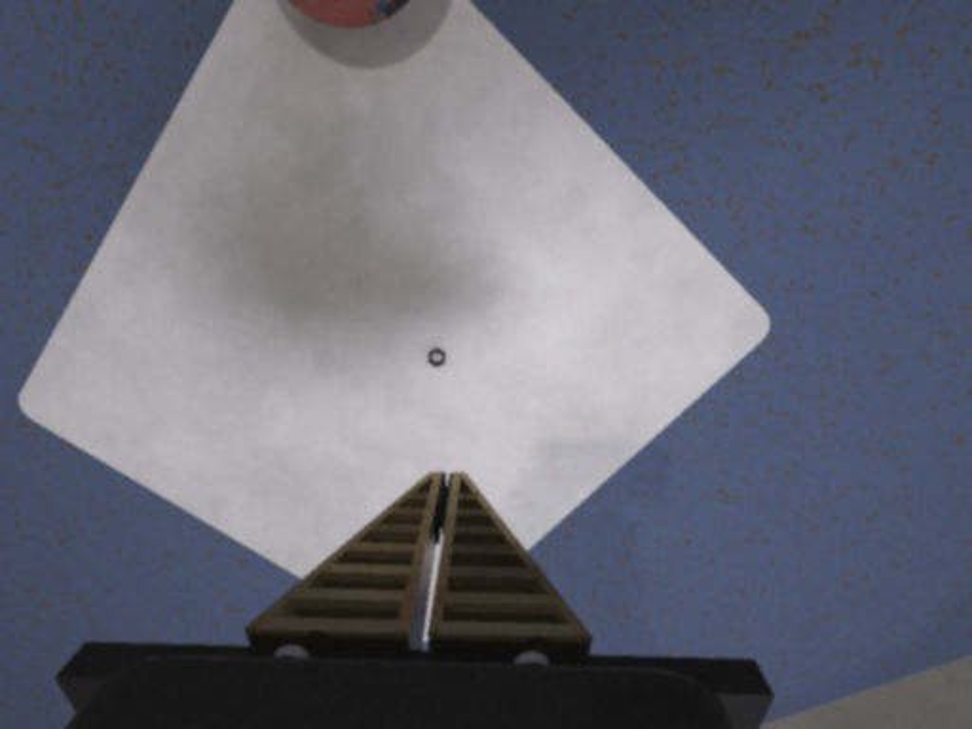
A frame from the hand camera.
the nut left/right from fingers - left 1.7 centimetres
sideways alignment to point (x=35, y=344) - left 25.2 centimetres
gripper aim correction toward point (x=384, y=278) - left 4.8 centimetres; up 2.3 centimetres
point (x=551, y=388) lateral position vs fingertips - right 4.7 centimetres
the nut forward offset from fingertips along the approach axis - 13.4 centimetres
